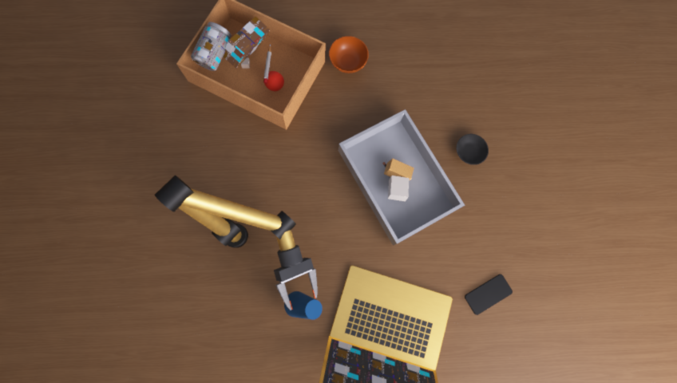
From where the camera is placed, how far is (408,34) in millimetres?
1514

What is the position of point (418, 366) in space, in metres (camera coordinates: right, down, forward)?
(0.251, 0.548, 1.246)

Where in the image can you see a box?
[398,188]

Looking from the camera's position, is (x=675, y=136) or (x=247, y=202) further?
(x=675, y=136)

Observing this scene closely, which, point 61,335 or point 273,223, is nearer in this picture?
point 273,223

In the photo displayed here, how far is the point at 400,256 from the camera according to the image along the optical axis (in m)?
1.33

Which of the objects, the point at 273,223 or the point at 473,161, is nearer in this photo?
the point at 273,223

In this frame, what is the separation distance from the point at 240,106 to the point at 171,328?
773 mm

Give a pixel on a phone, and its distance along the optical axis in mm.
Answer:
(488, 294), 1312 mm

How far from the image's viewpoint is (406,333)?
127.2 centimetres

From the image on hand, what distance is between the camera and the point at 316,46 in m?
1.39

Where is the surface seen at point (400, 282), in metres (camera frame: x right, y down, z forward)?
(0.203, 0.297, 1.306)

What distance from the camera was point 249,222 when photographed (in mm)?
1077

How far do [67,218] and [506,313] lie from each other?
1.48 meters

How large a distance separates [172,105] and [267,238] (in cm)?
58.8

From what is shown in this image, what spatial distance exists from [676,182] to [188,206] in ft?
5.40

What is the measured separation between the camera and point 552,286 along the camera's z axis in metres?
1.33

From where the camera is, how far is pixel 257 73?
1452 mm

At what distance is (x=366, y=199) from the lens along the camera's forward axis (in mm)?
1368
